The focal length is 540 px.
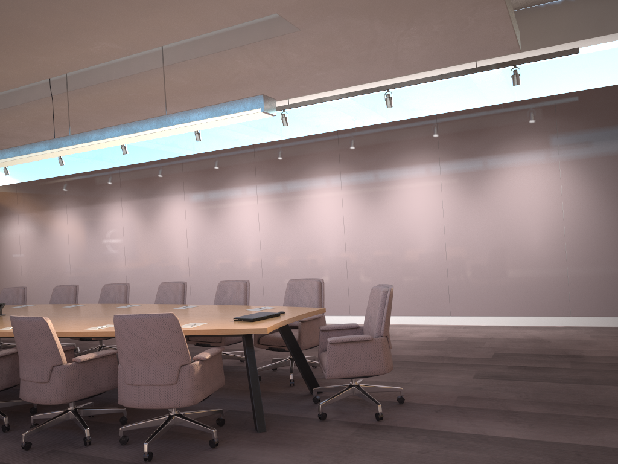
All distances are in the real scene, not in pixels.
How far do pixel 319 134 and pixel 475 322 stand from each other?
3.71 metres

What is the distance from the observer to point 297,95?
645 cm

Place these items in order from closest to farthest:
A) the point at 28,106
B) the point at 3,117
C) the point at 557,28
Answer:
the point at 28,106
the point at 3,117
the point at 557,28

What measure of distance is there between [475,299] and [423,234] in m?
1.17

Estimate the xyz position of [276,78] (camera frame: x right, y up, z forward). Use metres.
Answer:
(-0.35, 1.64, 5.72)

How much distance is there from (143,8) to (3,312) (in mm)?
4200

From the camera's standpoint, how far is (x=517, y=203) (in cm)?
726

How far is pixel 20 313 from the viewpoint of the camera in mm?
6028

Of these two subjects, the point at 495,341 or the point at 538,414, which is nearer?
the point at 538,414

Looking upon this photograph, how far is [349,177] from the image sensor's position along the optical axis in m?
8.35

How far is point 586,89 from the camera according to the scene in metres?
7.17

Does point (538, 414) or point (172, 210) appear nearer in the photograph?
point (538, 414)

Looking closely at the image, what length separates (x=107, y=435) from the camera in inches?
157

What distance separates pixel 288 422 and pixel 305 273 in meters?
4.76

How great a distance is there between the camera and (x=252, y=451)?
11.5ft

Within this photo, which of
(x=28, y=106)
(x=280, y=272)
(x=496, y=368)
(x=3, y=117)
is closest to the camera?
(x=496, y=368)

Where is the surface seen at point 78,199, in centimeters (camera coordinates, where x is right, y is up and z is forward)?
(-475, 66, 1102)

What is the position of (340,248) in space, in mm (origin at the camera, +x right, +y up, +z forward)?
(490, -262, 8435)

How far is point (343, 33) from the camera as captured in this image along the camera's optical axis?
4.57m

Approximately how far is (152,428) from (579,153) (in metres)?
6.03

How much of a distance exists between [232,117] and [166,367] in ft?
6.71

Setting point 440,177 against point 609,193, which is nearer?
point 609,193

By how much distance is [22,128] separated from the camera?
718cm
